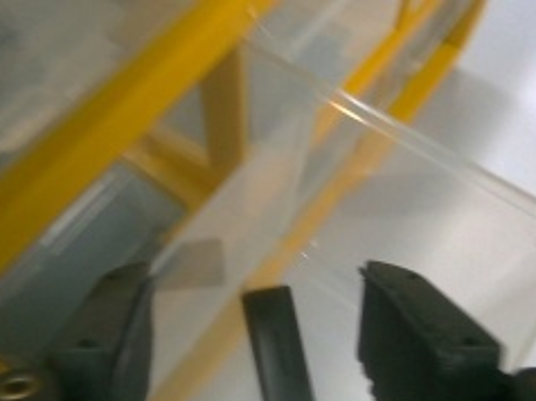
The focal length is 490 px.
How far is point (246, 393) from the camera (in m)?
0.28
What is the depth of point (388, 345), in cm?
8.8
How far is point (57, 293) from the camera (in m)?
0.31
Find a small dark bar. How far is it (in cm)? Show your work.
Position in the image: (284, 377)
Endpoints: (261, 384), (307, 374)
Size in pixels = √((307 - 261)² + (384 - 374)²) = 47 px
Physical size ≈ 1.5 cm
Distance from the camera = focal length × physical size / size in pixels = 490 × 1.5 / 47 = 15.6 cm
